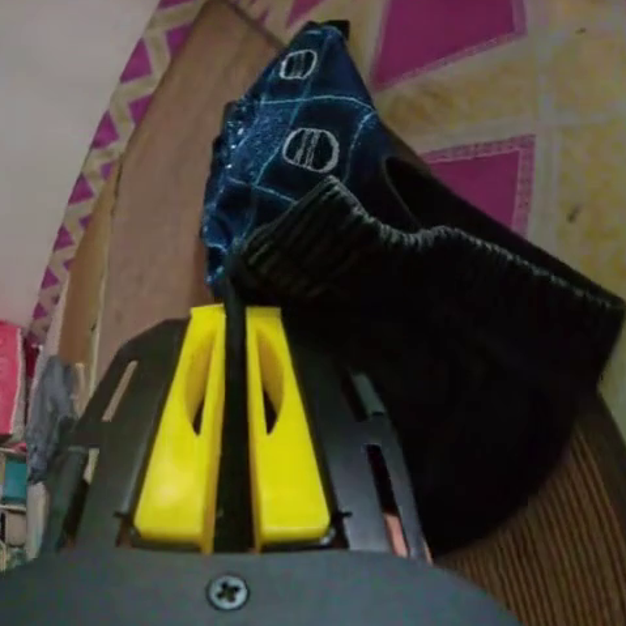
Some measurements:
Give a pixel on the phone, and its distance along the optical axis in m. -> I can't spot any phone.
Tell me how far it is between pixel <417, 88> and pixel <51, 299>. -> Close to 3.23 metres.
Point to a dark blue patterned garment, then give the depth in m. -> <289, 147>, 0.47 metres
